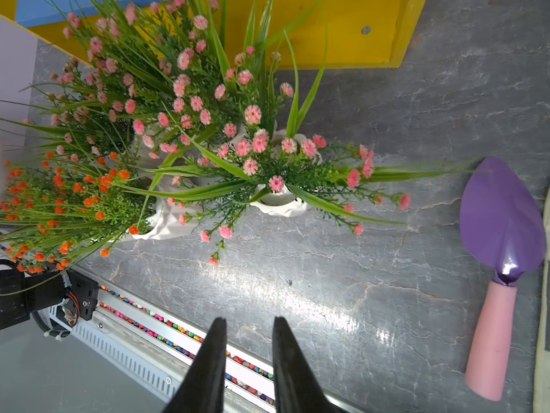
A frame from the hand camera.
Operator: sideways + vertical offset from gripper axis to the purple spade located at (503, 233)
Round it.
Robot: Right 23 centimetres / down 3 centimetres
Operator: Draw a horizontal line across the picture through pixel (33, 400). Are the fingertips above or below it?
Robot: Above
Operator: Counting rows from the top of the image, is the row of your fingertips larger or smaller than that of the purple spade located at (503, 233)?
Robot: Larger
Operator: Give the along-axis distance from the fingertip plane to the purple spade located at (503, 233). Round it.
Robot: Approximately 11 centimetres
